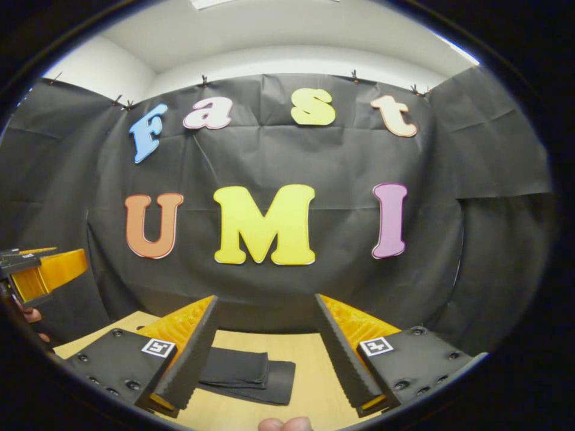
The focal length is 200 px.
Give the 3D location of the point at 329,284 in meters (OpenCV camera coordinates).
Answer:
(0.147, 0.265, 0.606)

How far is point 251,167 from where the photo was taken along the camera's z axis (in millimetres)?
637

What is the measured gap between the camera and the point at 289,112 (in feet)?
2.15

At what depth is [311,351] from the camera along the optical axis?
49.0cm

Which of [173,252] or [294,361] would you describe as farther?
[173,252]

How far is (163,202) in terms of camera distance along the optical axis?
1.964 ft

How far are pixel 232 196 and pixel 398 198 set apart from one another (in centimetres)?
60.3

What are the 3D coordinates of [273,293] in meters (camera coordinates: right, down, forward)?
(-0.043, 0.303, 0.605)

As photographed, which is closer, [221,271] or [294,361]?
[294,361]

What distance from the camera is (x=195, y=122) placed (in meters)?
0.63

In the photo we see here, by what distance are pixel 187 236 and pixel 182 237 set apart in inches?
0.74

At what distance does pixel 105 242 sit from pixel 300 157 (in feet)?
2.97

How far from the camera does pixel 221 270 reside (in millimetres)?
611

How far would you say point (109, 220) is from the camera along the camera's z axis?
54.9 centimetres

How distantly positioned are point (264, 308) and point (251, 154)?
0.63 m

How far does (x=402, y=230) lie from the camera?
637 millimetres

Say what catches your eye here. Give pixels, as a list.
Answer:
- jeans (250, 374)
